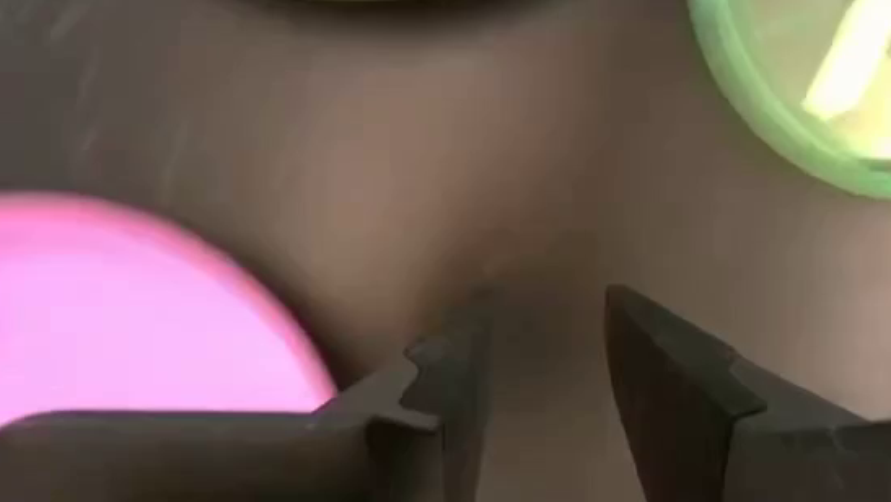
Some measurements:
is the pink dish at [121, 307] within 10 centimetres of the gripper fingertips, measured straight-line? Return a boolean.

false

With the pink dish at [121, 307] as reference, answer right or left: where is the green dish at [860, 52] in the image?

right

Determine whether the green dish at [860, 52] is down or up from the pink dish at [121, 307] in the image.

up

